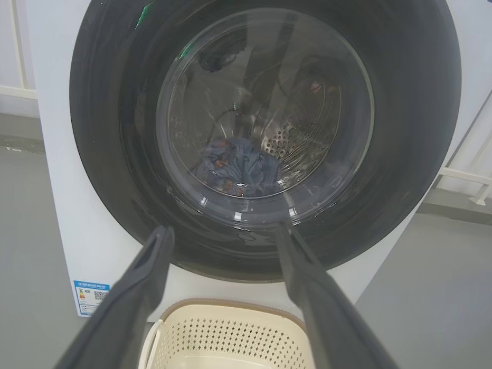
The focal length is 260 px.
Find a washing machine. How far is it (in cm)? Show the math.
Pixel: (165, 110)
Edges: (47, 159), (444, 159)
Size in pixels = 444 - 47 = 397 px
Real size ≈ 52.0 cm
Distance = focal length · real size / size in pixels = 260 · 52.0 / 397 = 34.1 cm
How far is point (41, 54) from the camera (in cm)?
28.0
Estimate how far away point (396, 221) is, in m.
0.363
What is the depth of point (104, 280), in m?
0.466
